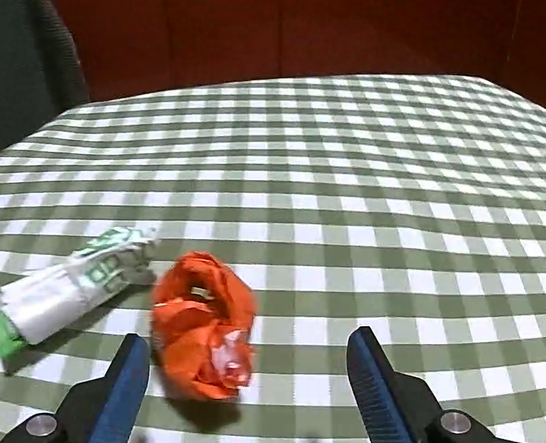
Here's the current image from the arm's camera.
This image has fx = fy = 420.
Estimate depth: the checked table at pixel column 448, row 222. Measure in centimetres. Looks like 23.7 centimetres.
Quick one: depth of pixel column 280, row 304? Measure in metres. It's roughly 0.190 metres from the lens.
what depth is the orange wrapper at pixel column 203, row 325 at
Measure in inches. The orange wrapper at pixel column 203, row 325 sits about 5.8 inches away.
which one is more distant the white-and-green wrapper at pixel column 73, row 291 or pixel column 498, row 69 That's pixel column 498, row 69.
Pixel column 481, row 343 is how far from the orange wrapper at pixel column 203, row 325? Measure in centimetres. It's about 12.9 centimetres.
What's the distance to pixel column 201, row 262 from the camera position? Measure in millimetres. That's 157 millimetres.
